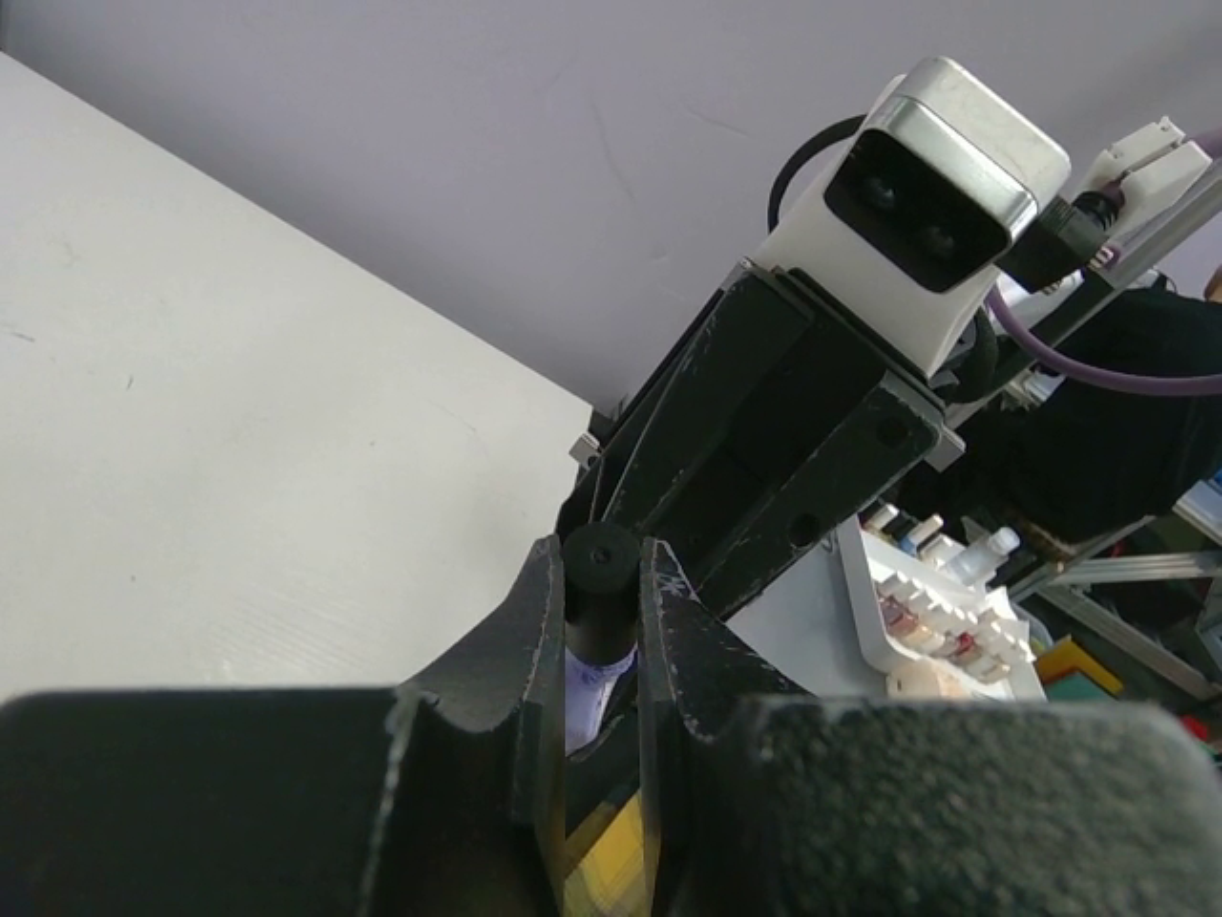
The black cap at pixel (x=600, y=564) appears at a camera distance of 13.2 centimeters.
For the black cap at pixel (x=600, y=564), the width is 1.3 centimeters.
